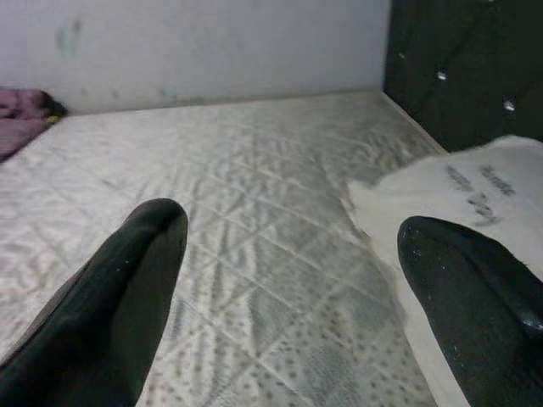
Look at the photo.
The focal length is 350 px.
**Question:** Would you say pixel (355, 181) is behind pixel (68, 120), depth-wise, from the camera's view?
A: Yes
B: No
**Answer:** B

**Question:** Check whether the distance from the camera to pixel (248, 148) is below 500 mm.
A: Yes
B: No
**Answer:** B

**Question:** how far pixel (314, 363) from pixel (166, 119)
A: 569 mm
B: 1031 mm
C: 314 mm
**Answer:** B

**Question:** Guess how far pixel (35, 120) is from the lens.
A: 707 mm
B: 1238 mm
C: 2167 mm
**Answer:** B

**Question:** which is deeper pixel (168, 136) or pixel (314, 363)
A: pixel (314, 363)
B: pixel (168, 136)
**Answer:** B

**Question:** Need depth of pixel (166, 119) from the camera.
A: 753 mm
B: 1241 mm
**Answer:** B

